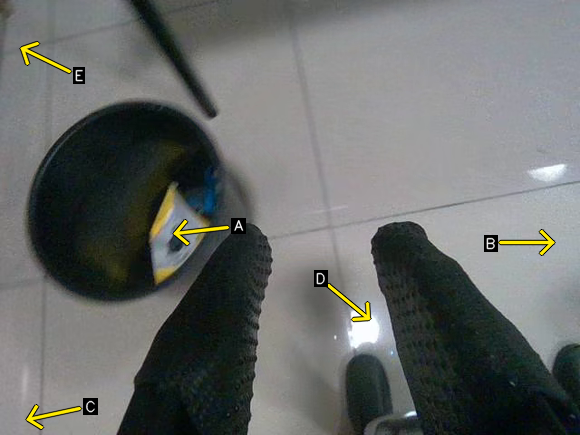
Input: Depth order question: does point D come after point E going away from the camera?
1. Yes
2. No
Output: 2
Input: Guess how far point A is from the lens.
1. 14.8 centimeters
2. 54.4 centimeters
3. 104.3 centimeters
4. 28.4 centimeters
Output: 2
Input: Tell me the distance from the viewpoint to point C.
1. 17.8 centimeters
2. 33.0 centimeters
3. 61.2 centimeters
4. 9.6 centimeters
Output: 3
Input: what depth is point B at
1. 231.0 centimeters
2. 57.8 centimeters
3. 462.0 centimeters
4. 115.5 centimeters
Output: 2
